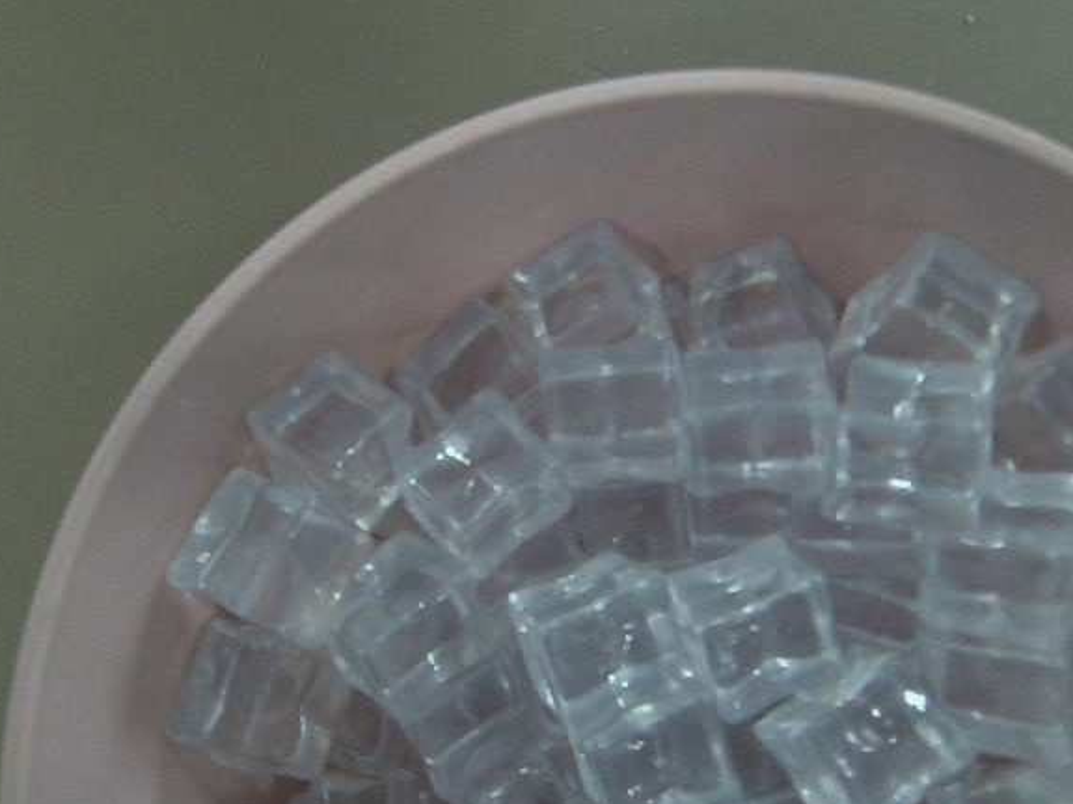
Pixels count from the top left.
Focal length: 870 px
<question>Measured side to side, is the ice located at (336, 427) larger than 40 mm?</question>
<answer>no</answer>
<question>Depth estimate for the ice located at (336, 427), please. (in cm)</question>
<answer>15.2</answer>
